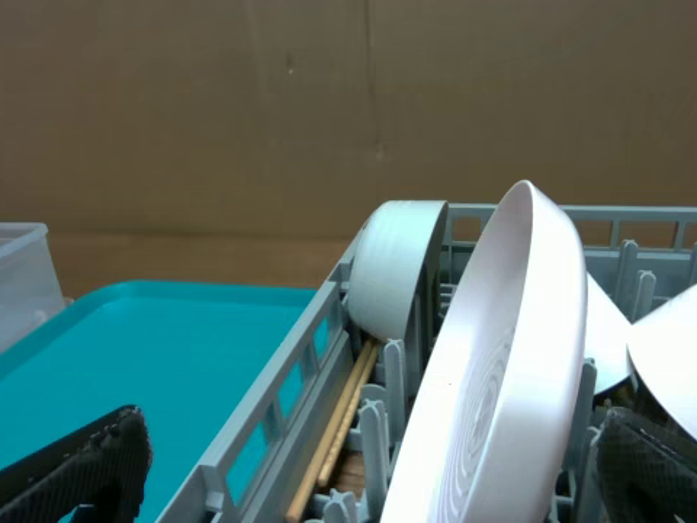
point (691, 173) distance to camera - 50.2 cm.
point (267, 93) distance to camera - 59.8 cm.
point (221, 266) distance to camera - 61.7 cm.
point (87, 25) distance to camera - 62.4 cm.
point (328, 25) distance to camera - 54.0 cm.
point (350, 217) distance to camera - 64.6 cm.
